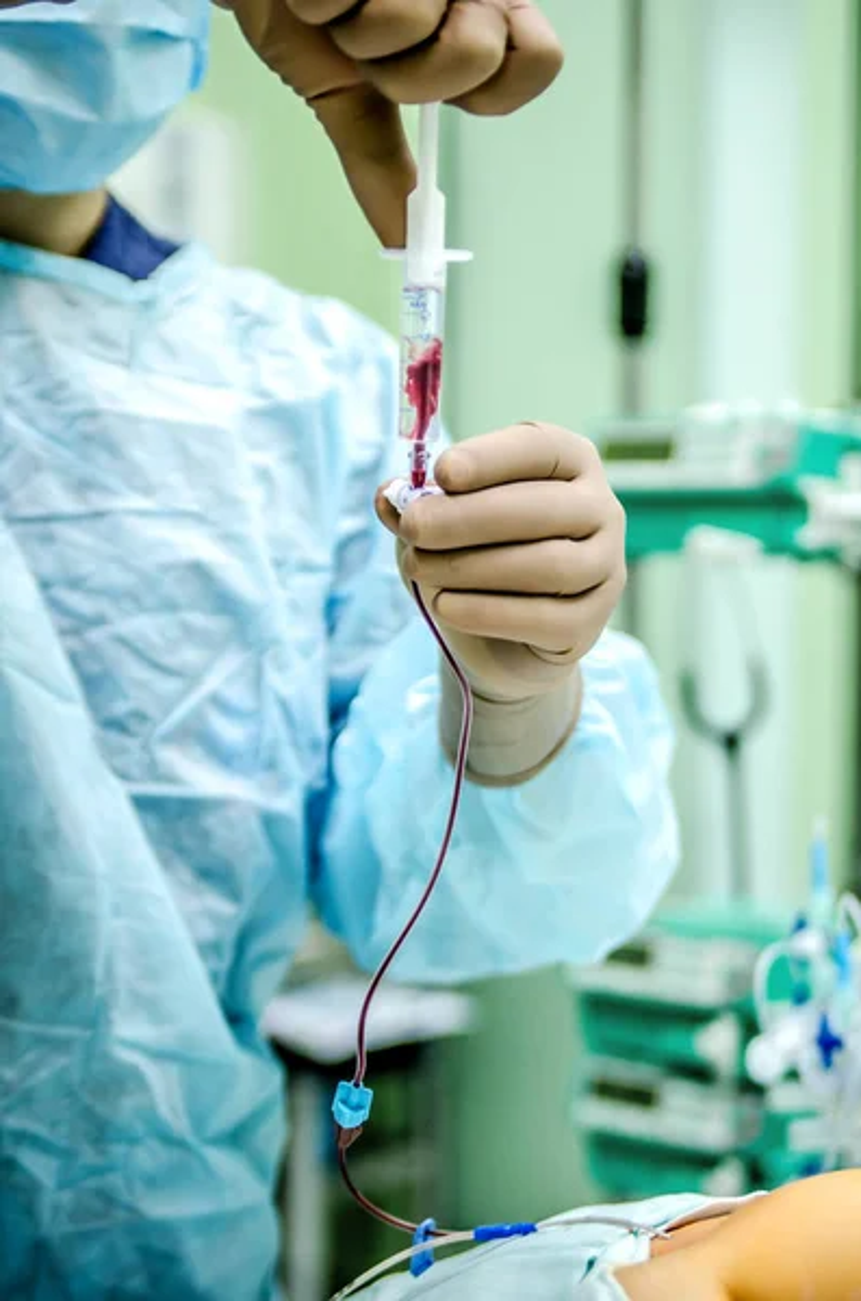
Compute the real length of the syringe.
~14 cm
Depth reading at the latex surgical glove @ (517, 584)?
~79 cm
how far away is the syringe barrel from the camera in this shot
~81 cm
